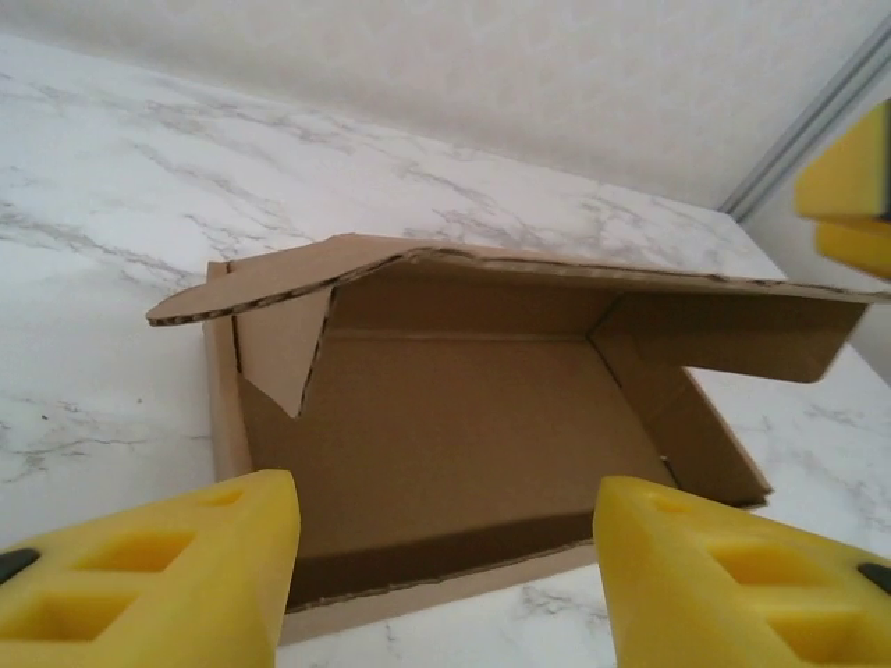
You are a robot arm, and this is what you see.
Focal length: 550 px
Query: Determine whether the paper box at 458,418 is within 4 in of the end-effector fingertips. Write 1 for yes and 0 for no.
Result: 0
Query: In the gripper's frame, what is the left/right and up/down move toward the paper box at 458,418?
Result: right: 0.2 in, then down: 4.8 in
